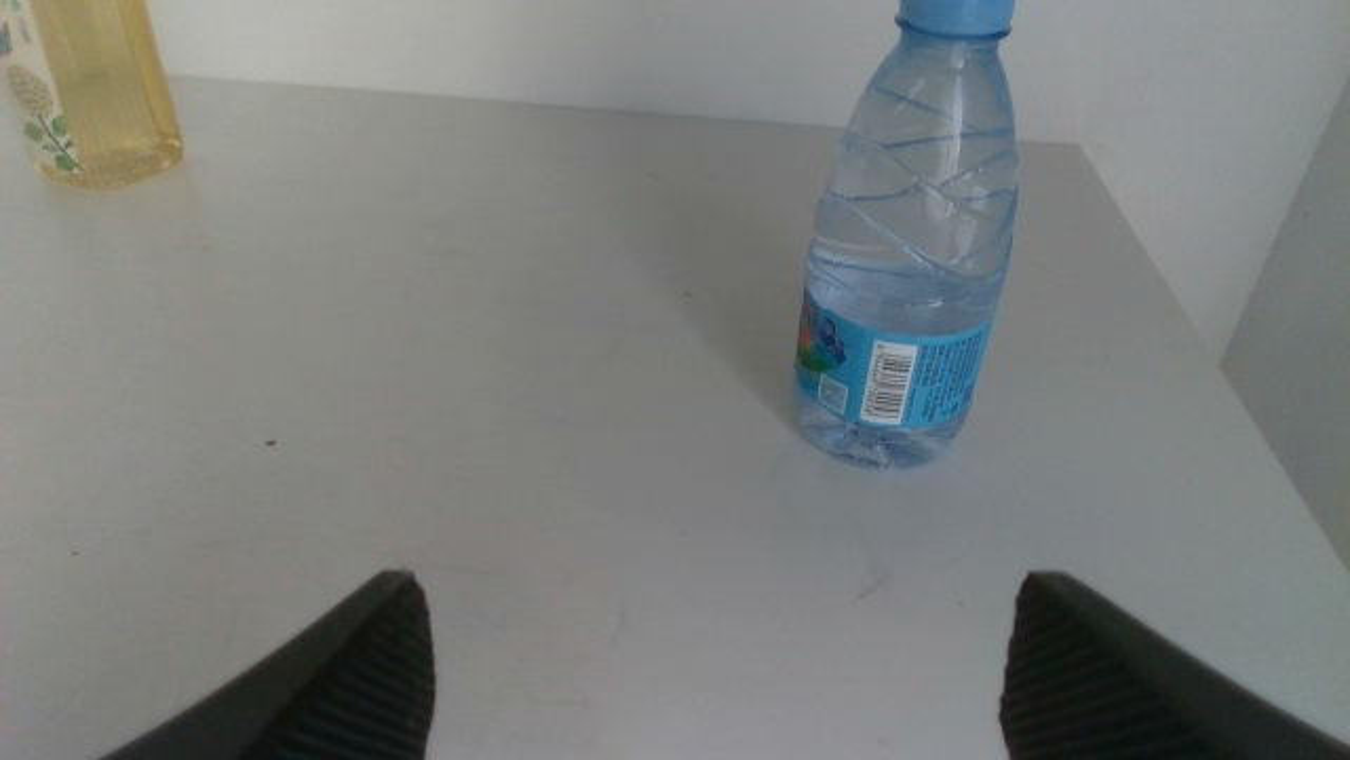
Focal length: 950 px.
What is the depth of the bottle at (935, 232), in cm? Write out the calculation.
Physical size: about 6.1 cm
Edges: (816, 210), (1011, 247)
Apparent size = sqrt((1011 - 816)^2 + (247 - 210)^2) = 198 px
Distance = focal length * physical size / apparent size = 950 * 6.1 / 198 = 29.3 cm
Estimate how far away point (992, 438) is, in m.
0.363
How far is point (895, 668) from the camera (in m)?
0.275
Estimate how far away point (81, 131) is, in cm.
48.3
